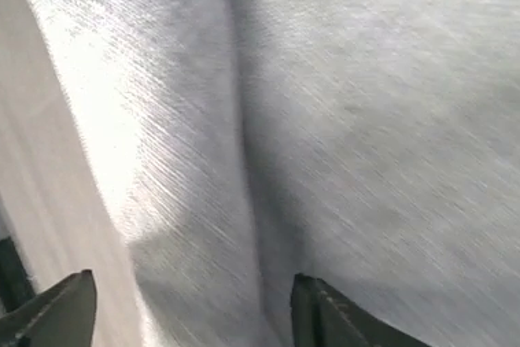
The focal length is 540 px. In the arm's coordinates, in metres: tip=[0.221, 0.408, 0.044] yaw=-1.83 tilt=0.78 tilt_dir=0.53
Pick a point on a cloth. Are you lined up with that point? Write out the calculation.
Cloth: pixel (373, 95)
Where the gripper would land if it went straight down: (193, 289)
Gap right in the picture ≈ 0.037 m
Gap up in the picture ≈ 0.053 m
Picture right, in the arm's axes = (cos(yaw), sin(yaw)) = (cos(-1.83), sin(-1.83)) = (-0.256, -0.967)
Picture up, in the arm's axes = (-sin(yaw), cos(yaw)) = (0.967, -0.256)
Move = gap right * picture right + gap up * picture up = 0.037 * (-0.256, -0.967) + 0.053 * (0.967, -0.256) = (0.042, -0.049) m
New position = tip + move = (0.221, 0.408) + (0.042, -0.049) = (0.263, 0.359) m
Distance to move = sqrt(0.042^2 + (-0.049)^2) = 0.065 m
Lined up (within 0.02 m)? 0.065 >= 0.02, so no
